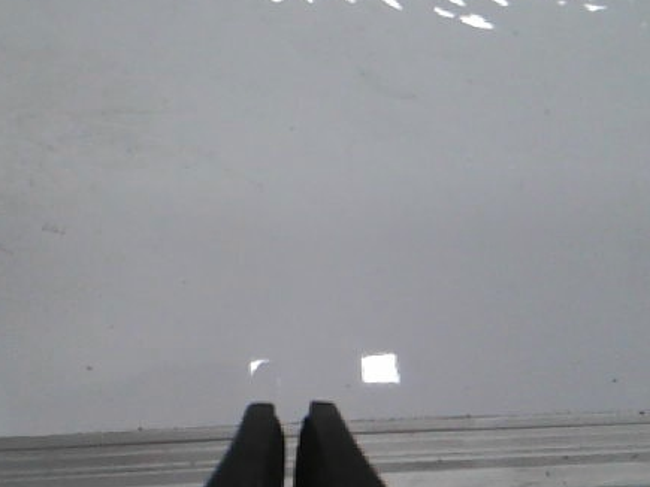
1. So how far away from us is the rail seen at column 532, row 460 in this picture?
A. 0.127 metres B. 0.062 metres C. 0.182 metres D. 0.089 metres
C
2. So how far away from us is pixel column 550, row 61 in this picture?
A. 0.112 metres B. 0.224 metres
B
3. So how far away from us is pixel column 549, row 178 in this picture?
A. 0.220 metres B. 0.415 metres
A
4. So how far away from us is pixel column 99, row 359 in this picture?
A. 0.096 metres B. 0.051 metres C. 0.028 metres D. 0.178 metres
D
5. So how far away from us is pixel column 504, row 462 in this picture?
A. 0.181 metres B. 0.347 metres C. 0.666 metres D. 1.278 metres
A
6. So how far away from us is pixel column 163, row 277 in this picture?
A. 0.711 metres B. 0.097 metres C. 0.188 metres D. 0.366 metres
C
